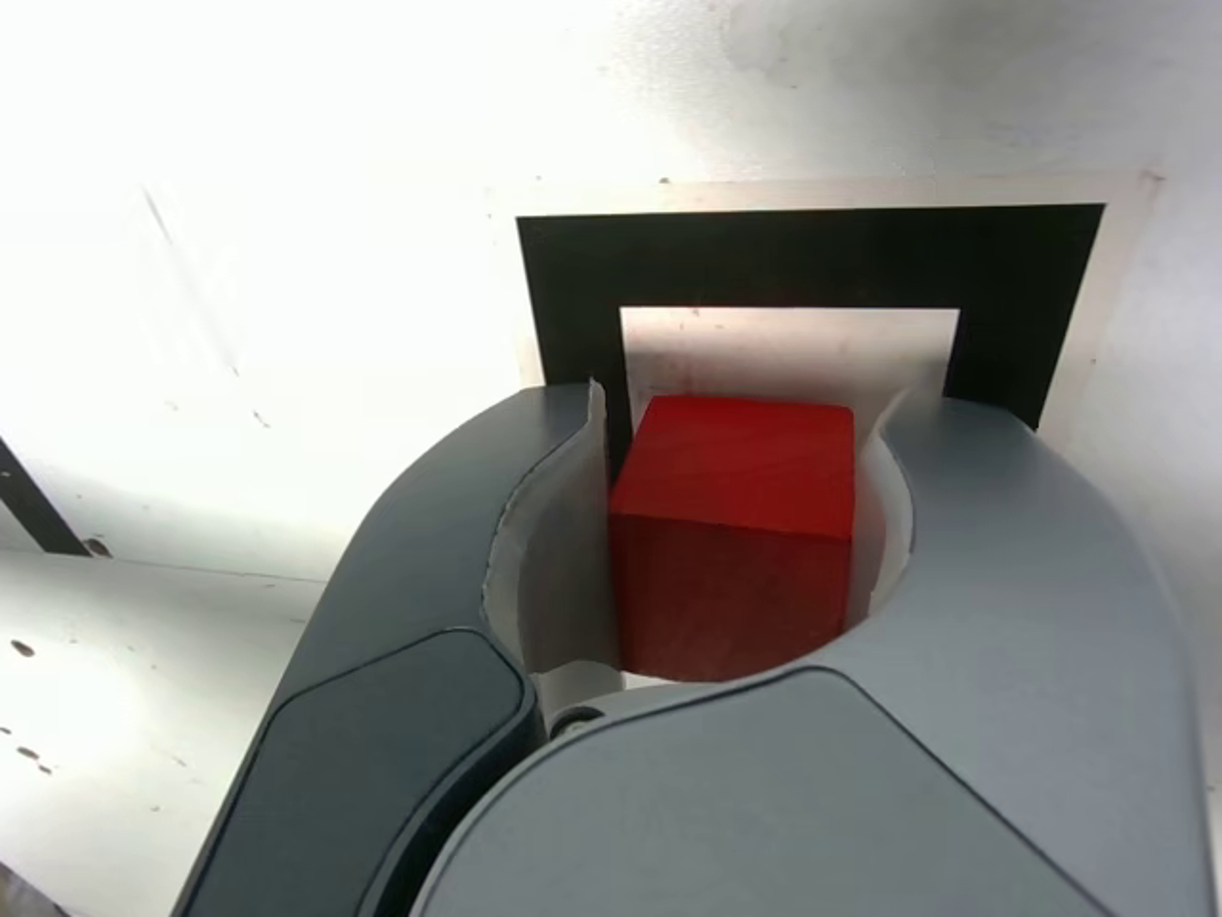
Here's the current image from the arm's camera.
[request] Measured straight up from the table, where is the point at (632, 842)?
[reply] Approx. 105 millimetres.
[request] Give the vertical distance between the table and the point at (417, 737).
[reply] Approx. 97 millimetres.
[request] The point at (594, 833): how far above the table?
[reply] Approx. 105 millimetres.
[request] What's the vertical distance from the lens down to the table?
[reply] Approx. 128 millimetres.
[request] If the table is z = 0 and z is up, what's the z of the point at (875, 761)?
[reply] Approx. 96 millimetres.
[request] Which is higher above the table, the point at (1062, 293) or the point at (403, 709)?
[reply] The point at (403, 709).
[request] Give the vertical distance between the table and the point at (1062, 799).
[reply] Approx. 97 millimetres.
